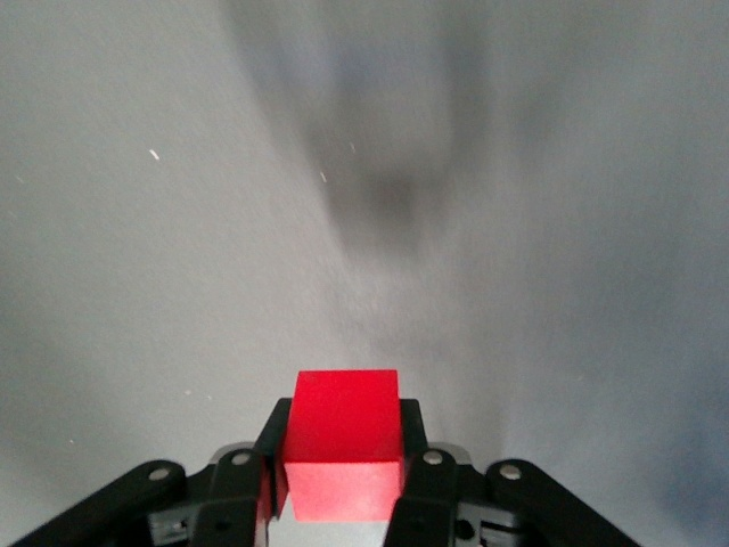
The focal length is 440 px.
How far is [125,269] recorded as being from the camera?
20.7 cm

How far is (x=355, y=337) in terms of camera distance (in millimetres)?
226

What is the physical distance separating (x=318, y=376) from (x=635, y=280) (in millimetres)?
152

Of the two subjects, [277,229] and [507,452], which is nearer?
[277,229]

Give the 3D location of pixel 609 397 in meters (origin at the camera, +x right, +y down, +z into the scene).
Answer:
(0.135, 0.068, 0.244)

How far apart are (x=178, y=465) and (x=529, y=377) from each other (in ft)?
0.604

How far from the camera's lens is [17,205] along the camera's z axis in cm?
19.0

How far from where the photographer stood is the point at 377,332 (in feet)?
0.733

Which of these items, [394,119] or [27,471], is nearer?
[394,119]

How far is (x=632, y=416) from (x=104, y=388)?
308mm

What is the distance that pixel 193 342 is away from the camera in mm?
232

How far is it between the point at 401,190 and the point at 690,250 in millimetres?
130

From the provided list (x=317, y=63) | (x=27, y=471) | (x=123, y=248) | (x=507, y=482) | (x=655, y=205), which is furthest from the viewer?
(x=27, y=471)

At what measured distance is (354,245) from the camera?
196 millimetres

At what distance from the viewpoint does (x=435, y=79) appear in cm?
15.7

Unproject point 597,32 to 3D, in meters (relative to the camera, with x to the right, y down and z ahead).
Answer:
(0.077, -0.081, 0.146)

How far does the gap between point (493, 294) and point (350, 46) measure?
124 mm

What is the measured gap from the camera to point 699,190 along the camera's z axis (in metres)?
0.176

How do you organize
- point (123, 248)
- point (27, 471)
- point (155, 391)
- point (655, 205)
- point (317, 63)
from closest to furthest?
1. point (317, 63)
2. point (655, 205)
3. point (123, 248)
4. point (155, 391)
5. point (27, 471)

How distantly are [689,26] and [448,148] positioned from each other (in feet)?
0.283

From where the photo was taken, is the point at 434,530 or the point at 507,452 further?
the point at 507,452

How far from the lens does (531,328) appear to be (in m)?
0.219

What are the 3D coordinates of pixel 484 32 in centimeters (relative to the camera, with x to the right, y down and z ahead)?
(4.0, -8.2, 14.8)
